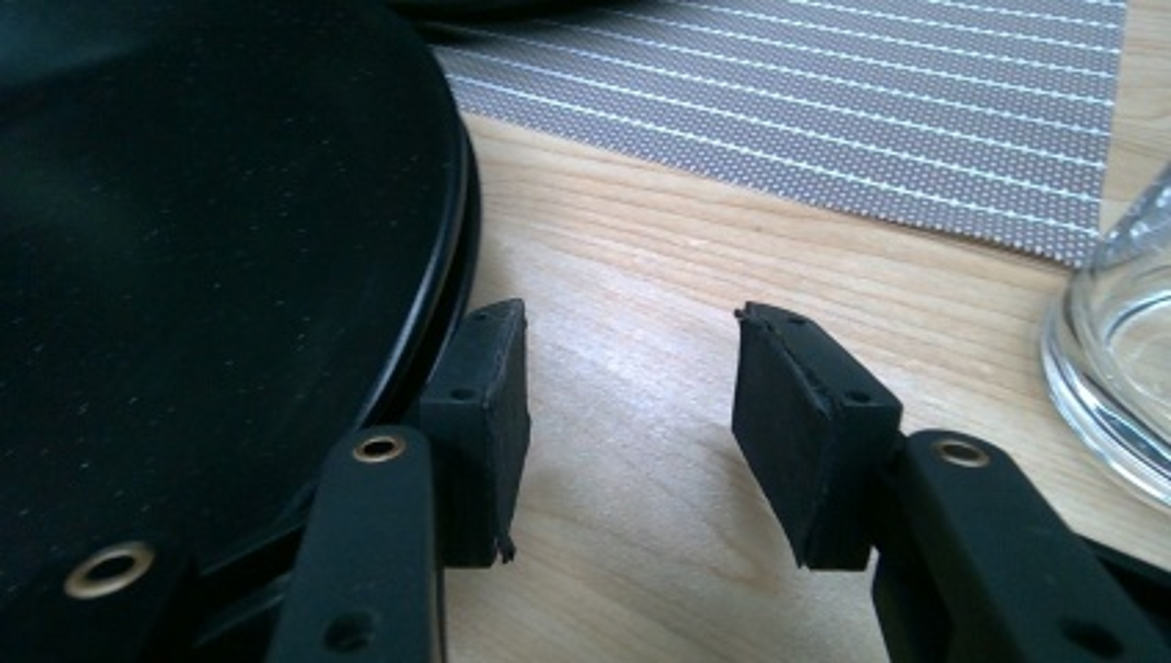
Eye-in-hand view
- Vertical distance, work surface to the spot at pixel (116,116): 0.8 in.
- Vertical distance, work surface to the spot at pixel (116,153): 0.7 in.
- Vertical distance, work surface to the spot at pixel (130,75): 1.0 in.
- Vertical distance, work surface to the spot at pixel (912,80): 0.0 in.
